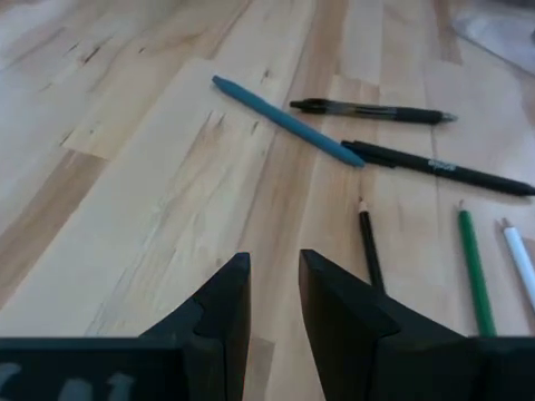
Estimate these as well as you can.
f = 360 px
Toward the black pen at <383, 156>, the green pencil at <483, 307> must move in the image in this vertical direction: up.
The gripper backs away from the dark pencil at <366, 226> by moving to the left.
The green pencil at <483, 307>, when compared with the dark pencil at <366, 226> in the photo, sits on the right.
